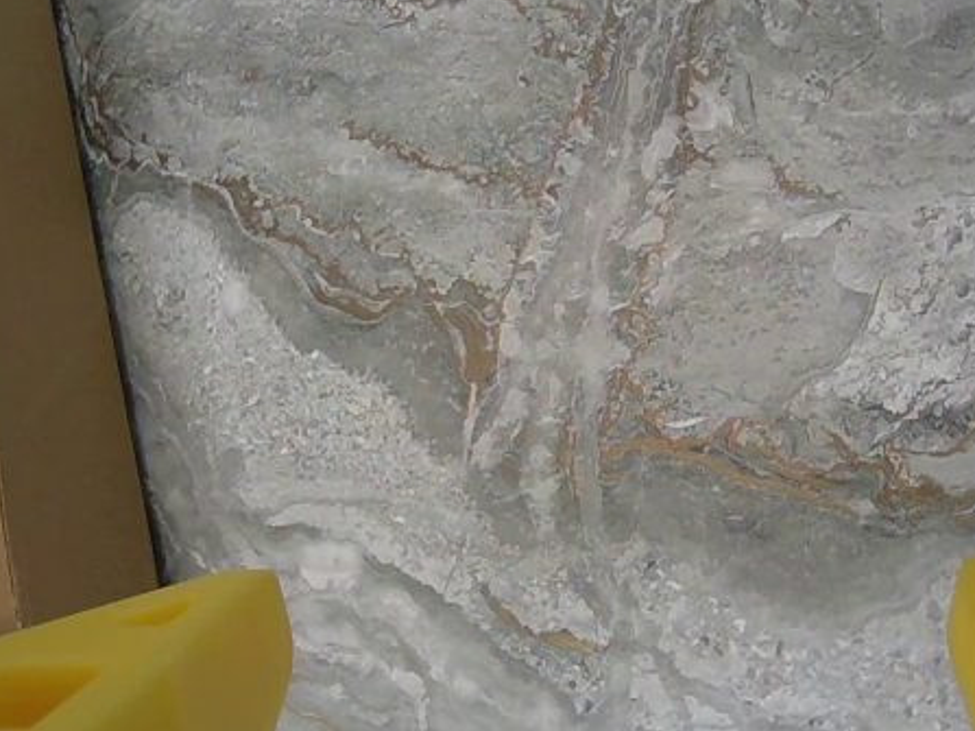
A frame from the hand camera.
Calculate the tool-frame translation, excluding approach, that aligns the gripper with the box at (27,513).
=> Left by 175 millimetres, down by 100 millimetres
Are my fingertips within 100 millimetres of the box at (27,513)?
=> Nope
